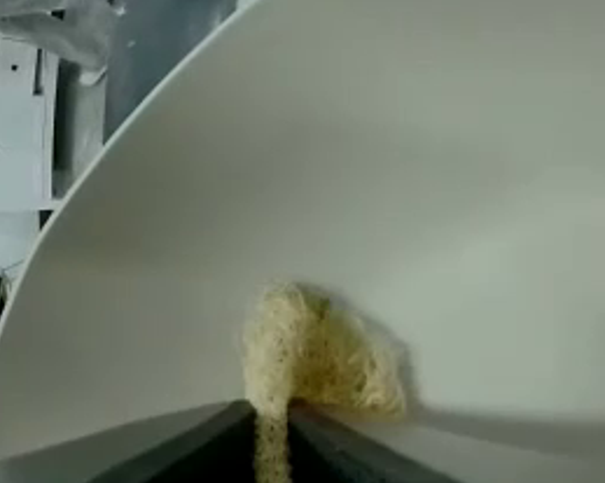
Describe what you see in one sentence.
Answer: Dark gripper jaws hold a pale yellow, fibrous piece of material against a large, smooth, whitish curved surface, with some grey and white clutter at the upper left.
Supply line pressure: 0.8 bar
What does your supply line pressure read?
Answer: It reads 0.8 bar.
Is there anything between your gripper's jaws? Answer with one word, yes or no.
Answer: Yes
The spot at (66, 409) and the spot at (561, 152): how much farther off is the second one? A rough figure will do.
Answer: About 21 millimetres
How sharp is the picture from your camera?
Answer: It is rather soft and slightly blurry.
